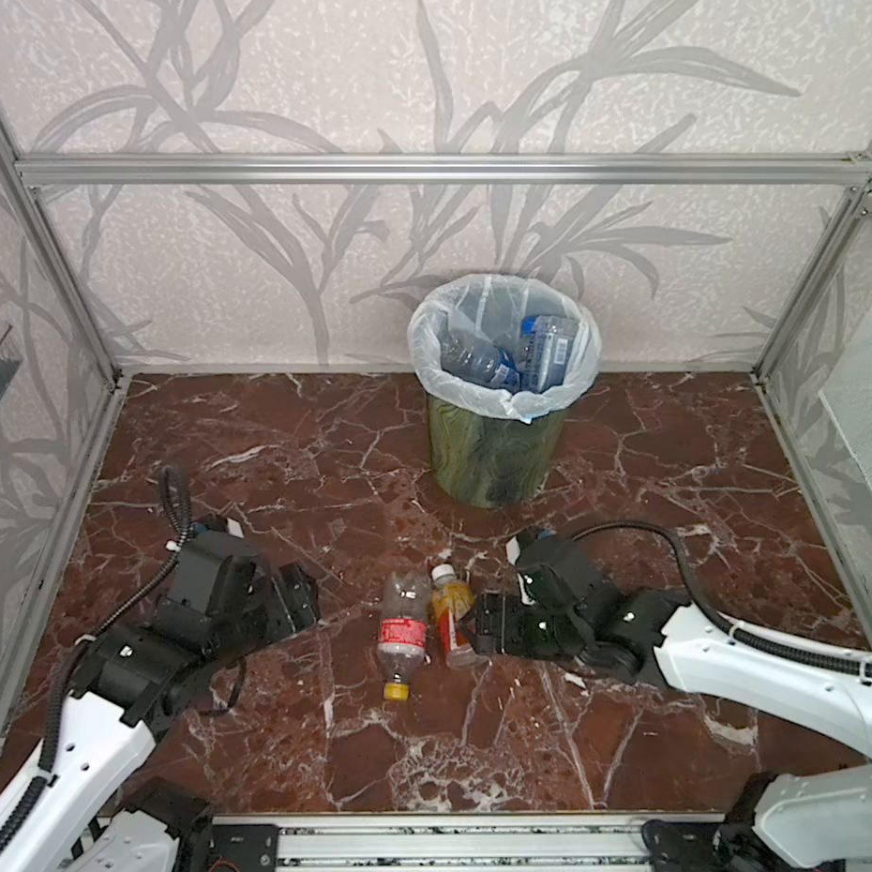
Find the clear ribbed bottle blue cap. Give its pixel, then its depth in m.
(551, 338), 0.913 m
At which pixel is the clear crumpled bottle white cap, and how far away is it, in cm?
(465, 352), 97.8 cm
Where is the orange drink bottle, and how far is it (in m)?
(451, 597), 0.898 m
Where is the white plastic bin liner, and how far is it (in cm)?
(502, 298), 98.8 cm
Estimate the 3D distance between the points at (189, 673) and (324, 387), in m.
0.74
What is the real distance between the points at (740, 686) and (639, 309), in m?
0.78
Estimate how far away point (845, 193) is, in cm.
101.8
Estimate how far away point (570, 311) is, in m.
0.95
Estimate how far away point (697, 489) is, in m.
1.08
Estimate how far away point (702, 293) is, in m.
1.17
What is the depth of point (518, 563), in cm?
69.7
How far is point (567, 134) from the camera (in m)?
0.96
